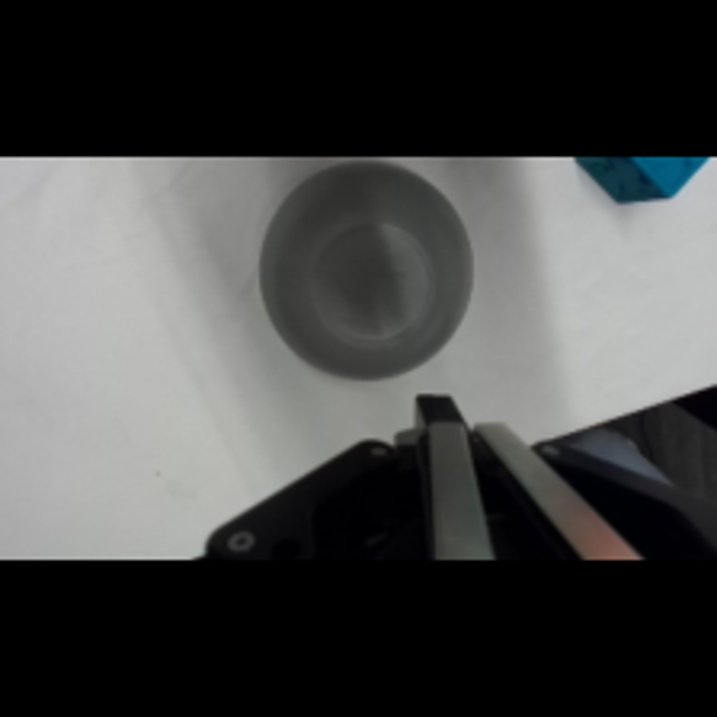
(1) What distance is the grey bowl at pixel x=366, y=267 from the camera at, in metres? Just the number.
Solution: 0.297
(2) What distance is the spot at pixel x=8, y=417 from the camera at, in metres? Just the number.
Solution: 0.341
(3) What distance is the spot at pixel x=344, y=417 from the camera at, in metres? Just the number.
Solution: 0.363
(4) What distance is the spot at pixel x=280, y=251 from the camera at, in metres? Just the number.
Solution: 0.296
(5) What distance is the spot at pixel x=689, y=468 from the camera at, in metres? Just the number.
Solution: 1.356
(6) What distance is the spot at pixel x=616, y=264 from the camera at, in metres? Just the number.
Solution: 0.338
